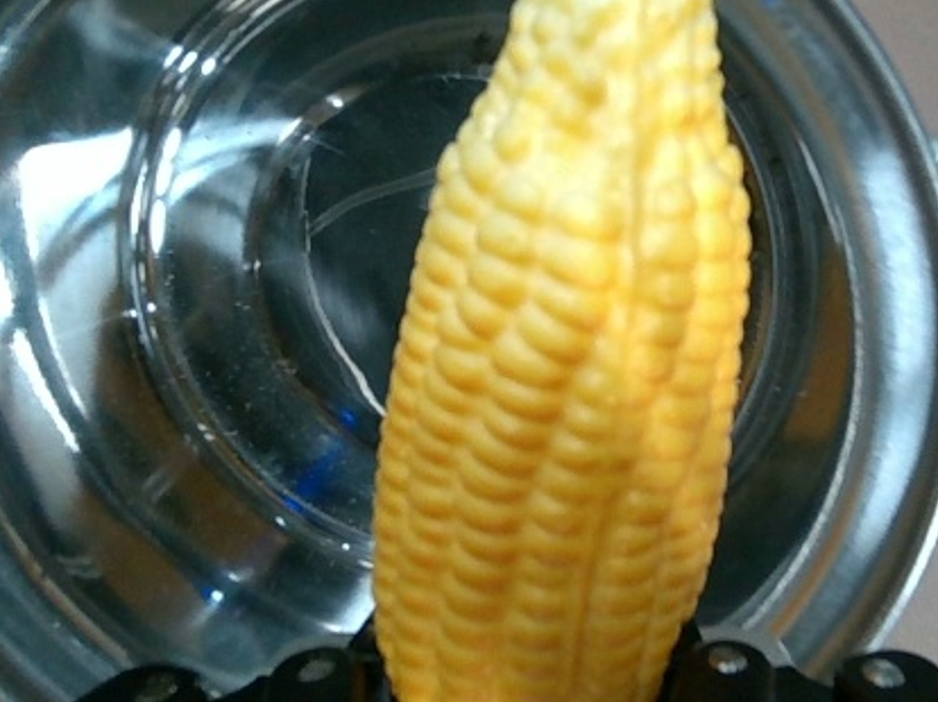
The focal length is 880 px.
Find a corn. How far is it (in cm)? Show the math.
Position in the image: (553, 476)
Edges: (408, 305), (738, 347)
Size in pixels = √((738 - 408)² + (347 - 305)²) = 333 px
Real size ≈ 4.1 cm
Depth = focal length · real size / size in pixels = 880 · 4.1 / 333 = 10.8 cm
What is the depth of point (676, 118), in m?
0.097
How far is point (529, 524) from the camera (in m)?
0.104
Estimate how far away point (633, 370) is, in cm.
9.8
